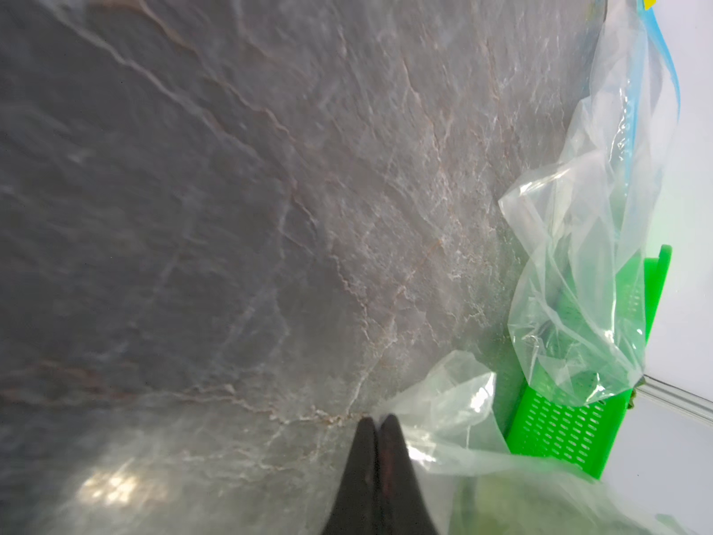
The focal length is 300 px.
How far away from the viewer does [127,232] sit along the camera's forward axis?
0.067 metres

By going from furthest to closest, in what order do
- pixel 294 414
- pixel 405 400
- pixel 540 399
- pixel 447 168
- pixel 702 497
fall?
pixel 702 497, pixel 540 399, pixel 405 400, pixel 447 168, pixel 294 414

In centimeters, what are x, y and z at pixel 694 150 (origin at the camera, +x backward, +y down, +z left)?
(-32.8, -12.7, -39.5)

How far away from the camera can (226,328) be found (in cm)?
8.8

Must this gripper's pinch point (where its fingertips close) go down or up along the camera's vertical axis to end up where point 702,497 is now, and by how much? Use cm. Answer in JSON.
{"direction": "down", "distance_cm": 38.2}

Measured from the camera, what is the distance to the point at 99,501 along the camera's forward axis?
0.252 feet

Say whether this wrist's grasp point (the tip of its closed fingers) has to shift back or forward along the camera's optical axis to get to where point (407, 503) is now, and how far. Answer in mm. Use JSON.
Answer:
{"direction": "back", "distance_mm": 33}

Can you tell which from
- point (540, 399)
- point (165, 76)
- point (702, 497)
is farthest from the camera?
point (702, 497)

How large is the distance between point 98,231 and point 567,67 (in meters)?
0.301

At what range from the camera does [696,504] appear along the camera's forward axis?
0.565 m

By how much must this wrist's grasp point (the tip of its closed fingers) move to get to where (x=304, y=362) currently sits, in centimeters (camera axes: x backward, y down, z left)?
(-1.6, -1.7, 2.4)

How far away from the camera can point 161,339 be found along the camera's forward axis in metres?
0.077

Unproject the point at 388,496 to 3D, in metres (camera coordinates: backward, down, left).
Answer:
(-0.064, 0.046, -0.007)

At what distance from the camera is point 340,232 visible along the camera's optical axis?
108 mm

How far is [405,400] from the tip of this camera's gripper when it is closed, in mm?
84

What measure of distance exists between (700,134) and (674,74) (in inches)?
2.99

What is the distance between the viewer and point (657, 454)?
0.627m

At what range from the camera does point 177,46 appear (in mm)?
64

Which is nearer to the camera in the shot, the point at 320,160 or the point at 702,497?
the point at 320,160

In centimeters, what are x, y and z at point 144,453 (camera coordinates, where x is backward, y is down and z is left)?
(-8.1, 4.5, 5.5)

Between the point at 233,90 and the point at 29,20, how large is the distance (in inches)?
1.28

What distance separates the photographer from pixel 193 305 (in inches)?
3.15

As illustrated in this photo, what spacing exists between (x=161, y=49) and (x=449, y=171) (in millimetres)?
120

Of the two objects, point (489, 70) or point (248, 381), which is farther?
point (489, 70)

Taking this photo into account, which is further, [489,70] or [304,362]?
[489,70]

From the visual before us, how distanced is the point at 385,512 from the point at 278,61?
0.339ft
